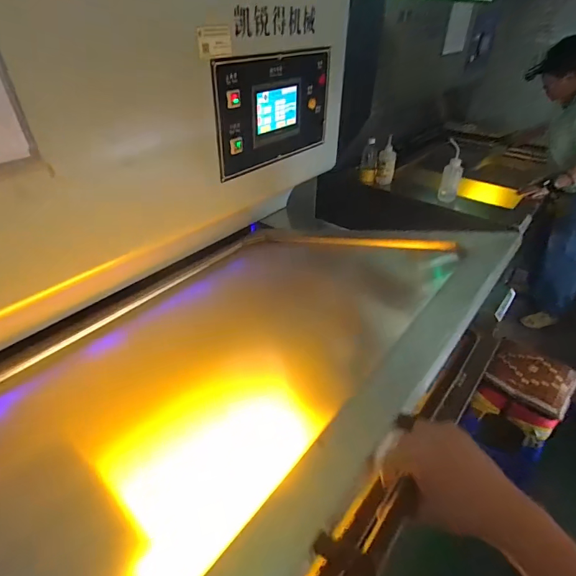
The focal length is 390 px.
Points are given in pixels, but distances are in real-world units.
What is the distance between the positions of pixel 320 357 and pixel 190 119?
110.0 centimetres

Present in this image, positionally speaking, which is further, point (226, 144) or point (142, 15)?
point (226, 144)

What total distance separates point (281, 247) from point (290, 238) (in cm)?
7.3

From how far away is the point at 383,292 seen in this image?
4.540 ft

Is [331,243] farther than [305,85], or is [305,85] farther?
[331,243]

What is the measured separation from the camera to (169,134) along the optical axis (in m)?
0.810

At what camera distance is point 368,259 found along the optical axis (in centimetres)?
141.1

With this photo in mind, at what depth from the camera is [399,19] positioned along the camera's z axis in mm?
1527

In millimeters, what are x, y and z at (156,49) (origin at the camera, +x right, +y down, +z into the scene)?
(-244, -442, 715)

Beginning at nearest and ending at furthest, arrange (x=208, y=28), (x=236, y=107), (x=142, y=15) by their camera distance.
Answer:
(x=142, y=15) < (x=208, y=28) < (x=236, y=107)

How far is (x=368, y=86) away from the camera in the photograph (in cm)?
170.1

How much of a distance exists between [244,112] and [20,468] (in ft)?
3.146

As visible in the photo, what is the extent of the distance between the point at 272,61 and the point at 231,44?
5.63 inches

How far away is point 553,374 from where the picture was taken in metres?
1.670

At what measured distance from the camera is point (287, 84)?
3.268ft

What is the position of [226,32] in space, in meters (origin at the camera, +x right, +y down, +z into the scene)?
(-0.127, -0.529, 0.798)

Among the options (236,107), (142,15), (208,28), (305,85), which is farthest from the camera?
(305,85)

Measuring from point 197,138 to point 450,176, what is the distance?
1210mm

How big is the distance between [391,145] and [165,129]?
48.33 inches

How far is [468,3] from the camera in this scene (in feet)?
7.242

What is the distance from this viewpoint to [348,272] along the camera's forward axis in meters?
1.491

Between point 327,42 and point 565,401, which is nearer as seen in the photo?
point 327,42

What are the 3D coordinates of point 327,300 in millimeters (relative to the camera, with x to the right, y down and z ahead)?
(162, 50, 1583)
